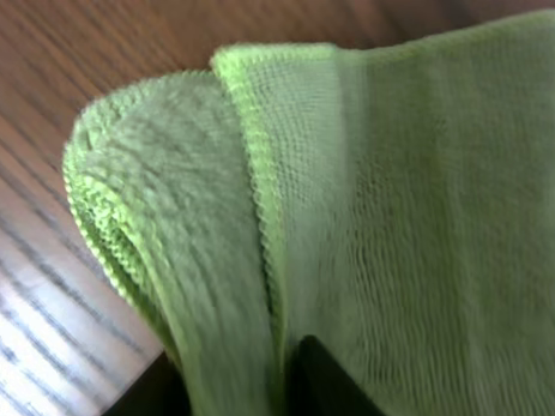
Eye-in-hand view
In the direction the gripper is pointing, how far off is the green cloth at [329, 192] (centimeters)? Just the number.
4.8

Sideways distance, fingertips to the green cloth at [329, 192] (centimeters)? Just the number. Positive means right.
2.9

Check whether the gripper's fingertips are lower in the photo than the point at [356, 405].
no

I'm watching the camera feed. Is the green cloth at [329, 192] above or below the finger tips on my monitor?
above

